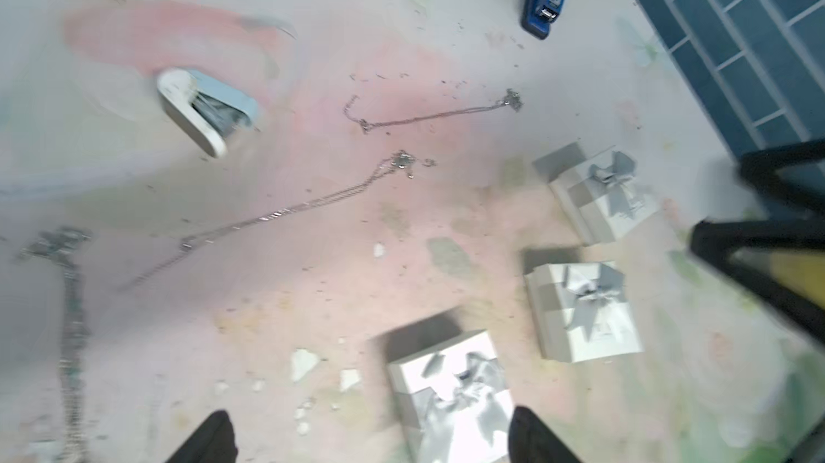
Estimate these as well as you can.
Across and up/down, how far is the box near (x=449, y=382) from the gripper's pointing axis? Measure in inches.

right by 2 inches, then down by 5 inches

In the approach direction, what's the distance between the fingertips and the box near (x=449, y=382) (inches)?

4 inches

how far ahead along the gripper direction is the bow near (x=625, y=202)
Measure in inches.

10 inches

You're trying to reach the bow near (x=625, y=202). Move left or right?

right

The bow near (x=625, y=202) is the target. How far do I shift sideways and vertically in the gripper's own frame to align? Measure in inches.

right by 10 inches, then down by 3 inches

